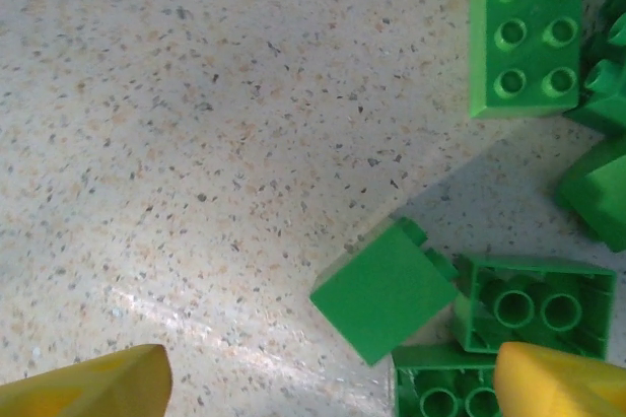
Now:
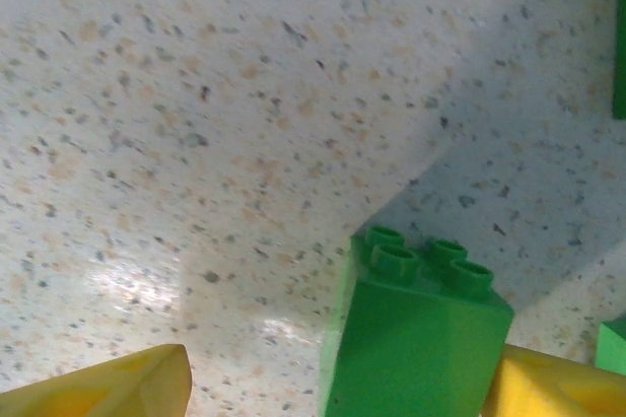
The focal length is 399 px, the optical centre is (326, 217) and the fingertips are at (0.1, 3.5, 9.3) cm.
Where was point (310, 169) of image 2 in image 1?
[274, 132]
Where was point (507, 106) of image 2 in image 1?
[401, 103]
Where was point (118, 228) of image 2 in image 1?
[146, 158]
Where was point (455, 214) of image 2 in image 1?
[365, 170]
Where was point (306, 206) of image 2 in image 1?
[269, 155]
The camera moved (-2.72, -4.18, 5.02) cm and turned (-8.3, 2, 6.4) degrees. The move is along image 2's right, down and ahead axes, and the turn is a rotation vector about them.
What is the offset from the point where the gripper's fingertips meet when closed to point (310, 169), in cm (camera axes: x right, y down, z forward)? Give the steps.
In image 1: (274, 132)
Lens distortion: small
Without the rotation = (274, 132) rotated by (8.3, -2, -6.4) degrees = (244, 76)
Shift in y = 76 - 169 = -93 px
Pixels from centre = 76 - 217 = -141 px
Depth = (focal length * move down - pixels from centre * move ahead) / shift = (399 * (-4.18) - (-141) * 5.02) / (-93) = (-1667.82 - (-707.82)) / (-93) = -960 / (-93) = 10.3 cm
Right of the camera = (x - centre x) * depth / focal length = (310 - 326) * 10.3 / 399 = -0.4 cm
Down from the camera = (y - centre y) * depth / focal length = (169 - 217) * 10.3 / 399 = -1.2 cm
From the fingertips = (right, down, depth) - fingertips = (-0.4, -1.2, 10.3) - (0.1, 3.5, 9.3) = (-0.5, -4.7, 1.0) cm
Would the fingertips close on that exact spot? no
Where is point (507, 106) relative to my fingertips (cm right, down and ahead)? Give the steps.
In image 1: (401, 103)
Lens distortion: small
Without the rotation = (401, 103) rotated by (8.3, -2, -6.4) degrees = (373, 31)
Shift in x = 373 - 507 = -134 px
Pixels from centre = 373 - 326 = 47 px
Depth = (focal length * move right - pixels from centre * move ahead) / shift = (399 * (-2.72) - 47 * 5.02) / (-134) = (-1085.28 - 235.94) / (-134) = -1321.22 / (-134) = 9.9 cm
Right of the camera = (x - centre x) * depth / focal length = (507 - 326) * 9.9 / 399 = 4.5 cm
Down from the camera = (y - centre y) * depth / focal length = (106 - 217) * 9.9 / 399 = -2.8 cm
From the fingertips = (right, down, depth) - fingertips = (4.5, -2.8, 9.9) - (0.1, 3.5, 9.3) = (4.4, -6.3, 0.6) cm
Would the fingertips close on that exact spot? no
